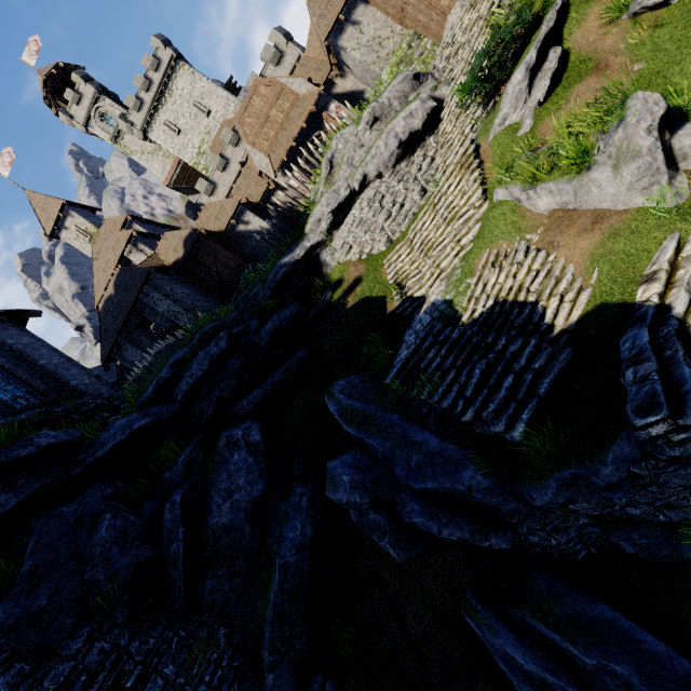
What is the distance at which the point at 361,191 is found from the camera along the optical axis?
1641 centimetres

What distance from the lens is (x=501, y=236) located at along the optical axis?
9.05 m

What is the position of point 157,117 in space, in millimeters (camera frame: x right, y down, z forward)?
(-23755, -28792, 43562)

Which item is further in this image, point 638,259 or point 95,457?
point 95,457

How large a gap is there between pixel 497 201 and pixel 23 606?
14.9m

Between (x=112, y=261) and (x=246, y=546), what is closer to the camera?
(x=246, y=546)

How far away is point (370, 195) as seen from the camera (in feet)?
52.6

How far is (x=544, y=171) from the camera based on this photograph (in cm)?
801

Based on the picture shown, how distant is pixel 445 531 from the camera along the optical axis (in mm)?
6969

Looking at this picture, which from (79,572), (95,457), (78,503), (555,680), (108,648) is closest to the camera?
(555,680)

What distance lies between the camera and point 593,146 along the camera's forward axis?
7.21 meters

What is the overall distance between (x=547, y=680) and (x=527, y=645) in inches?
19.7

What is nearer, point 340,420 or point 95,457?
point 340,420

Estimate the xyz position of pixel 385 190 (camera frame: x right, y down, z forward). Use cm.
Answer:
(186, -713, 1589)

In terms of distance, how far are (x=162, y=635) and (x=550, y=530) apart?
9222 mm

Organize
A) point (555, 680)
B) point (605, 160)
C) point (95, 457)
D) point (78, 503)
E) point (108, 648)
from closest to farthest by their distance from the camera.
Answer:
point (555, 680) → point (605, 160) → point (108, 648) → point (78, 503) → point (95, 457)

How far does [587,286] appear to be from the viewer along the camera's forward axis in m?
7.10

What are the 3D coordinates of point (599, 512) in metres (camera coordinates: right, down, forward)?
(4.51, 2.96, 6.13)

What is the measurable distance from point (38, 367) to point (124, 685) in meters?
11.7

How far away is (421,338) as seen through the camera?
9758 mm

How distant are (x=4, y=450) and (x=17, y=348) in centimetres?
710

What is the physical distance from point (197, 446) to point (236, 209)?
63.1 feet

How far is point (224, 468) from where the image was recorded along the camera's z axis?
1013 cm
